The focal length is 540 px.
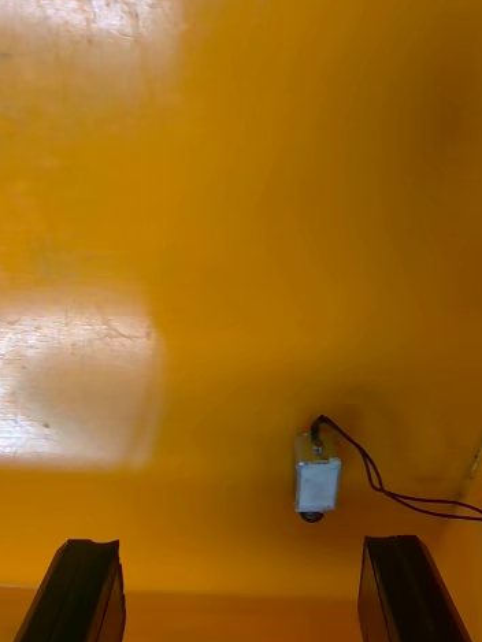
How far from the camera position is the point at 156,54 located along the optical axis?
0.10 m

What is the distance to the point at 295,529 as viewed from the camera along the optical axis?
6.46 inches

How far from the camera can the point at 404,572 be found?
0.295ft

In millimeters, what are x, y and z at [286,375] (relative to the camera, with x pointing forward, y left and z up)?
(134, -11, -14)

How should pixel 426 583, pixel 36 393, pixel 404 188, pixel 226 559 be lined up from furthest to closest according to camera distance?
pixel 226 559
pixel 36 393
pixel 404 188
pixel 426 583

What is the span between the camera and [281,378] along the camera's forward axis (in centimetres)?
13.5

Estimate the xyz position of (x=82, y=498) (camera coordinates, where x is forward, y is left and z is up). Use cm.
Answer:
(15.4, 4.5, -5.0)

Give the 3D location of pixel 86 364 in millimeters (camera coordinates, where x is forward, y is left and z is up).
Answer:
(130, 37, -10)

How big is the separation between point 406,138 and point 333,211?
20 mm

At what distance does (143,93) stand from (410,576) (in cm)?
9.7

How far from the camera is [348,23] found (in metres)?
0.10

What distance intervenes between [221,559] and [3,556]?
66 millimetres

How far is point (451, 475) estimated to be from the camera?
15.5 cm

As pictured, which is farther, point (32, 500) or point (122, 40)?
point (32, 500)

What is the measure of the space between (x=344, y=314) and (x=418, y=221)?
0.03m

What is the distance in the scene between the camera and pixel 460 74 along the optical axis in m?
0.10

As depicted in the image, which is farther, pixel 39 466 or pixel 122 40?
pixel 39 466

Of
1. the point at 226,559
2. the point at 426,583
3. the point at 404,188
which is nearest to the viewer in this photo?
the point at 426,583

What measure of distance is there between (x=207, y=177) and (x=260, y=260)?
2.2cm

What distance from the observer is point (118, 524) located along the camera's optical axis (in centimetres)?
16.0

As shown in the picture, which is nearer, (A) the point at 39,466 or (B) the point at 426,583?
(B) the point at 426,583

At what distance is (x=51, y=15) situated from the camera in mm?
93

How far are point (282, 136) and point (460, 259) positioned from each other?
49 mm
